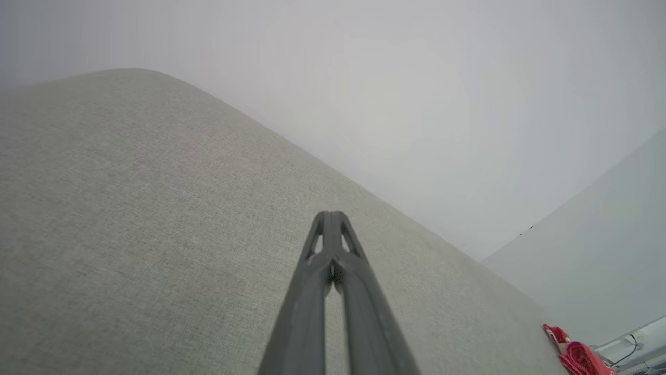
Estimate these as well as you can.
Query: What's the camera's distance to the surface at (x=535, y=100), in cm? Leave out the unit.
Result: 55.5
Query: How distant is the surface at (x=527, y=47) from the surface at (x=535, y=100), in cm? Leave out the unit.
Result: 12.6
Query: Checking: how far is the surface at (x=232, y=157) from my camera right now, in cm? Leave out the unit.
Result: 32.4
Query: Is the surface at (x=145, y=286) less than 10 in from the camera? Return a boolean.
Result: true
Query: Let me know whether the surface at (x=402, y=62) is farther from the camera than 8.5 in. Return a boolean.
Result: true
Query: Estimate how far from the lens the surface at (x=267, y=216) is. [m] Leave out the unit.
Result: 0.273
